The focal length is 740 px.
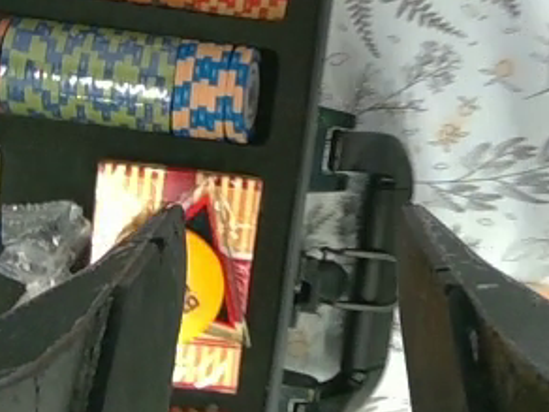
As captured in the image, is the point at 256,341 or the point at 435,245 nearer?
the point at 435,245

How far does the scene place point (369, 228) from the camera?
0.346 metres

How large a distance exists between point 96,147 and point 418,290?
206 millimetres

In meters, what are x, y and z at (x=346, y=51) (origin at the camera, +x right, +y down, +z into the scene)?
(0.035, -0.075, 0.351)

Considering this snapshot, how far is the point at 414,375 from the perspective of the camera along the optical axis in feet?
0.417

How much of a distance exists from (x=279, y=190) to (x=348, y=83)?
0.078 m

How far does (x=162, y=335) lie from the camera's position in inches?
4.92

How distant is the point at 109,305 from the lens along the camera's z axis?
0.313ft

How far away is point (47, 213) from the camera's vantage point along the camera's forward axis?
0.967 feet

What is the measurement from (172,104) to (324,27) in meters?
0.070

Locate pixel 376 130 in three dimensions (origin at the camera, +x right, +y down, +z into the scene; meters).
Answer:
(0.050, -0.037, 0.359)

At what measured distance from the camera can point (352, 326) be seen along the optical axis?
356 millimetres

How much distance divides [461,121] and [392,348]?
0.395ft

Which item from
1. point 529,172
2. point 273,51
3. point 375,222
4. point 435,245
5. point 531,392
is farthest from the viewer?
point 529,172

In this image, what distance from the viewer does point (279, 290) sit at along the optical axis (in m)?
0.317

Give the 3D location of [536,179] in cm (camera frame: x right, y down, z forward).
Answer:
(13.2, -1.3, 36.8)

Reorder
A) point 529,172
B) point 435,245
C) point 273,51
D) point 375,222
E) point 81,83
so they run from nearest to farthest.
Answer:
point 435,245 → point 81,83 → point 273,51 → point 375,222 → point 529,172

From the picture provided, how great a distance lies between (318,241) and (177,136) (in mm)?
103

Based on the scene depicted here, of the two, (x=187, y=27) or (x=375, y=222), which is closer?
(x=187, y=27)

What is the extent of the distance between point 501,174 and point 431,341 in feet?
0.901

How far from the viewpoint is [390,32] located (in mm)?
350

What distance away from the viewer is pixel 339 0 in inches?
13.64

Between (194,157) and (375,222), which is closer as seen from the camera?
(194,157)
